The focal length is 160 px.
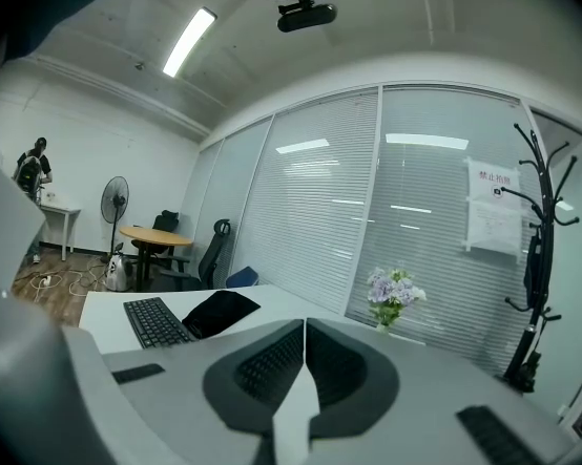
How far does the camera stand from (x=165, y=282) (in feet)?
3.698

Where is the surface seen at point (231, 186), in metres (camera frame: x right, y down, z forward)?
(-0.644, -0.501, 1.650)

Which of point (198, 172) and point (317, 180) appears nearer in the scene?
point (317, 180)

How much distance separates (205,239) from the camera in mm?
1811

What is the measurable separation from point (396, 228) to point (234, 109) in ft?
9.283

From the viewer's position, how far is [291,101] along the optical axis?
1.357 metres

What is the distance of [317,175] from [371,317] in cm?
92.2

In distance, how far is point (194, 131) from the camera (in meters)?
2.440

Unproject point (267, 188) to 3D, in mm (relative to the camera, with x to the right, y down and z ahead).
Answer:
(-199, -368, 1298)

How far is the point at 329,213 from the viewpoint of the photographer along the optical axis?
3.047 ft

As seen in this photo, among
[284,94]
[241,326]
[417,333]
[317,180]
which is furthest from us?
[284,94]

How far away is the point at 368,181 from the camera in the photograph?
818mm

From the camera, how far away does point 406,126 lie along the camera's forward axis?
2.370 feet

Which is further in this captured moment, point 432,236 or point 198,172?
point 198,172

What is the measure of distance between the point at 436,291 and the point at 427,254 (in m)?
0.184

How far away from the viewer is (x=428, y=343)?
1.627 ft

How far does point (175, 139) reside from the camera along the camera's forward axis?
94.70 inches

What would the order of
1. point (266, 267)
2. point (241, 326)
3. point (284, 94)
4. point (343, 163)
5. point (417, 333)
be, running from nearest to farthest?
point (241, 326) → point (417, 333) → point (343, 163) → point (266, 267) → point (284, 94)

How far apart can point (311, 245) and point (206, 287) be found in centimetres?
100.3

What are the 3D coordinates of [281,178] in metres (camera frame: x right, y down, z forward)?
(-0.082, -0.424, 1.225)

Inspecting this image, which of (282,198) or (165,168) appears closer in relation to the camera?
(282,198)

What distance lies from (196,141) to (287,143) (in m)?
2.508

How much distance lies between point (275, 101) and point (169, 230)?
2601 millimetres
